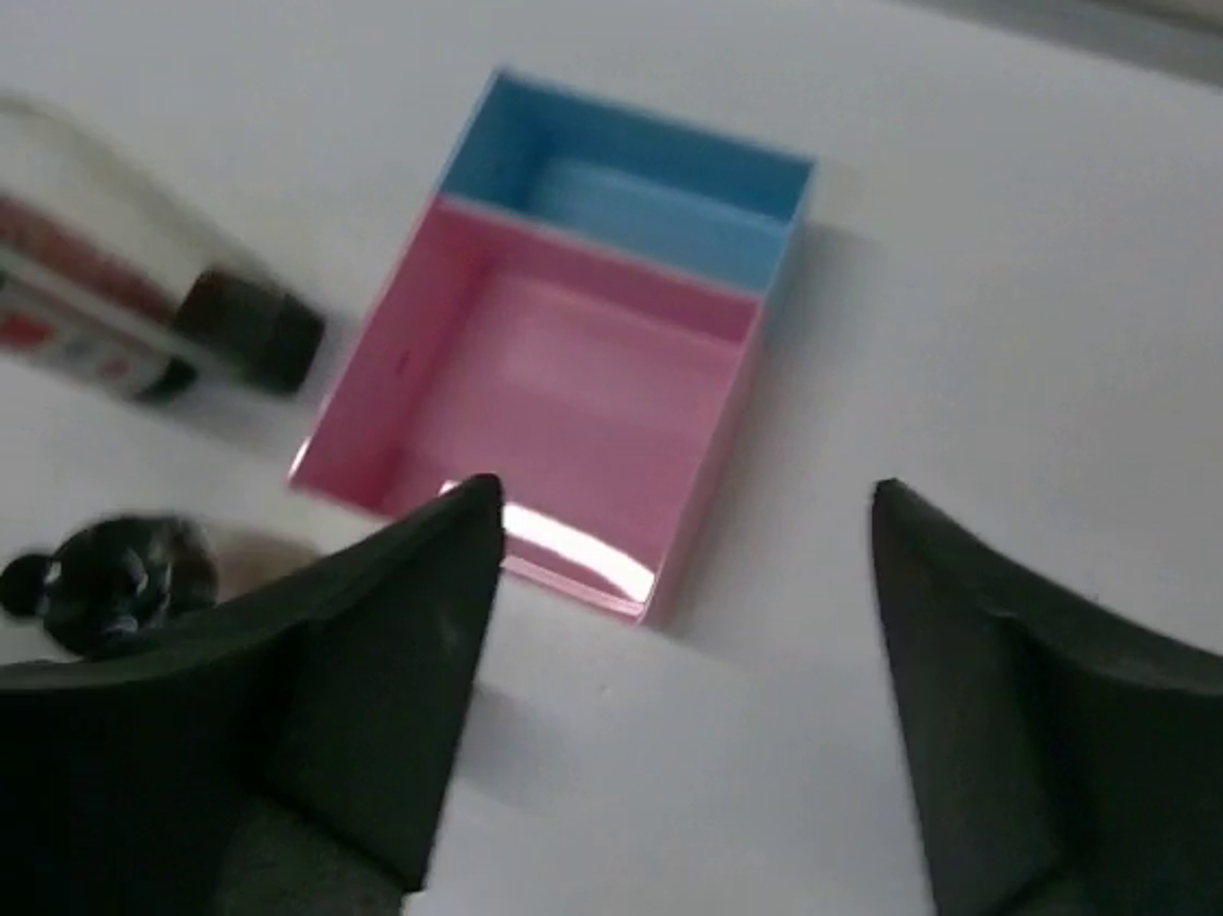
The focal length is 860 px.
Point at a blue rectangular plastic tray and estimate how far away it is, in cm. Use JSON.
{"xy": [685, 197], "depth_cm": 47.4}
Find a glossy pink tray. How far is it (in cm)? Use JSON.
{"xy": [559, 365], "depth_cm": 45.2}
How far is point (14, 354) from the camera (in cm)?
37.4
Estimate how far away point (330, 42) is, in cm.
52.5
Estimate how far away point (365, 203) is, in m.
0.49
